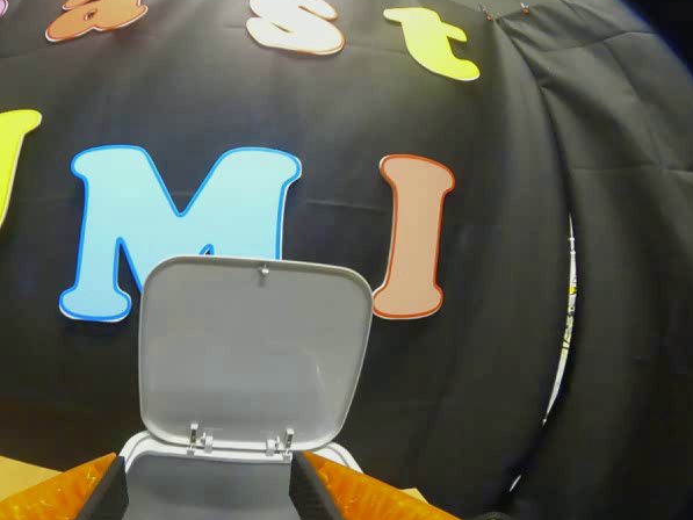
Q: Is the surface at (x=135, y=109) less than 100 cm from the camera?
A: Yes
Q: how far away is the surface at (x=329, y=352) from the camera in this shot
A: 31.1 cm
Q: State how much farther from the camera the surface at (x=226, y=171) is than the surface at (x=157, y=423).
A: 22.2 cm
